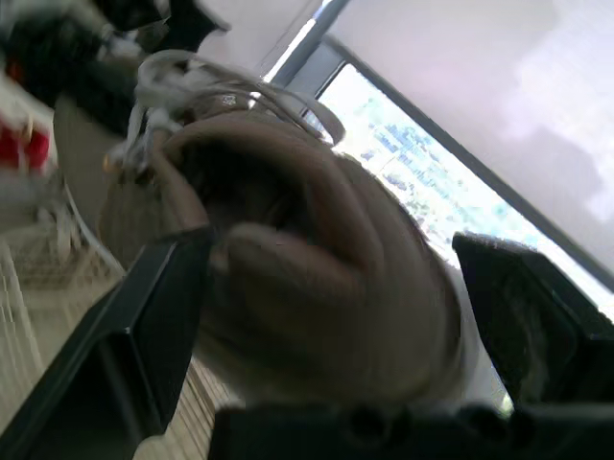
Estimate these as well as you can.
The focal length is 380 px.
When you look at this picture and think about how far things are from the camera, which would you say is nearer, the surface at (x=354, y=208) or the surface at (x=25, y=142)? The surface at (x=354, y=208).
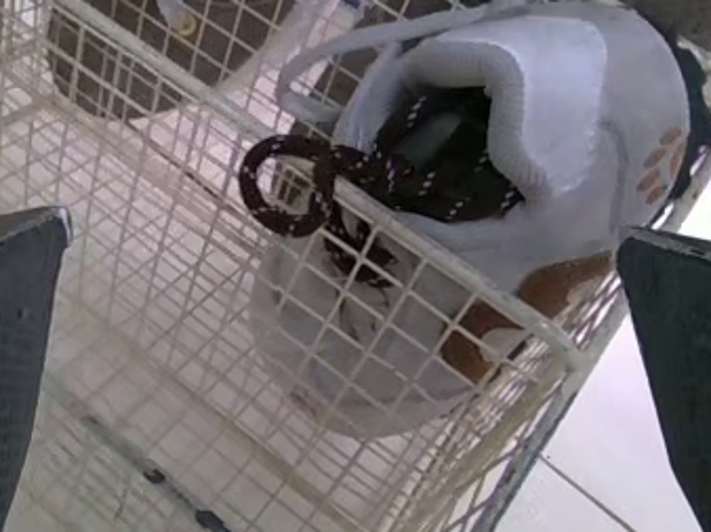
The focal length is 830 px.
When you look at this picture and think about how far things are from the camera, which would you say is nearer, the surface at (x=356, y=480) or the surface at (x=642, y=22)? The surface at (x=642, y=22).
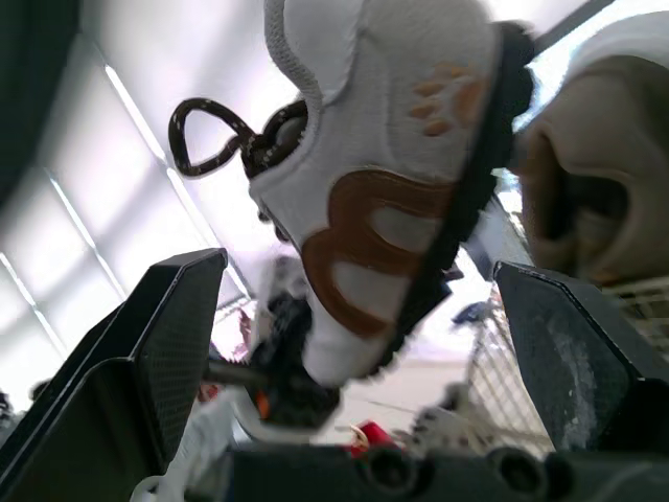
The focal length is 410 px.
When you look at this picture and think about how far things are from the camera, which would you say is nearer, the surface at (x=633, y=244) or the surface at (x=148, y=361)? The surface at (x=148, y=361).
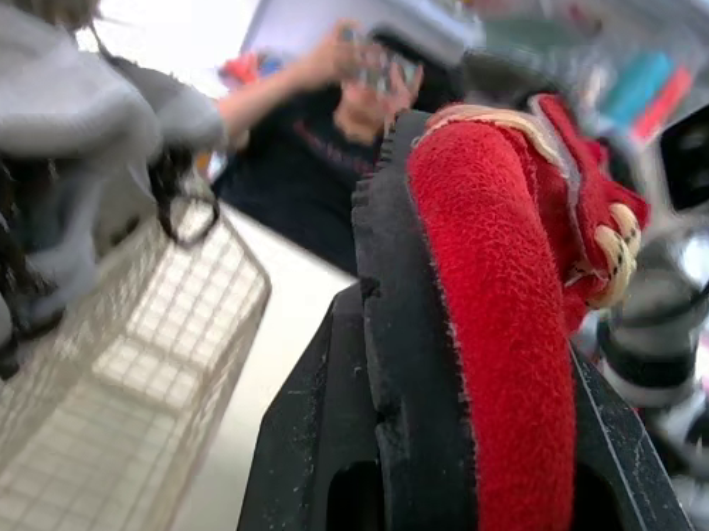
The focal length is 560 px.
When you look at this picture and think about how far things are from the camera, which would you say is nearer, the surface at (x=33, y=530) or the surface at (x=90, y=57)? The surface at (x=90, y=57).
